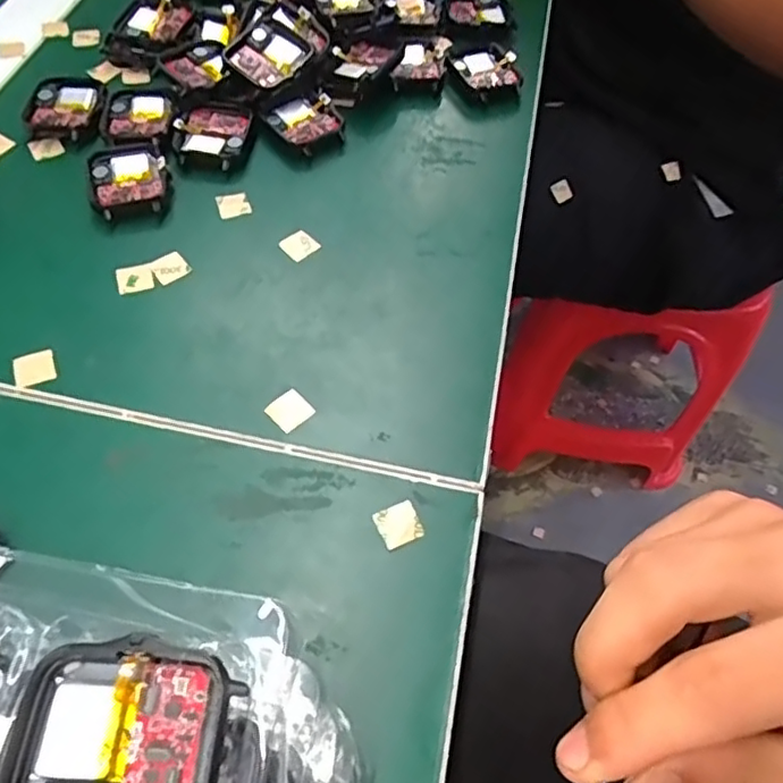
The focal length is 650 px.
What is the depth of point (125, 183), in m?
0.316
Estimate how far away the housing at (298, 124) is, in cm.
35.2
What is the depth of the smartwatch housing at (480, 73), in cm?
38.6
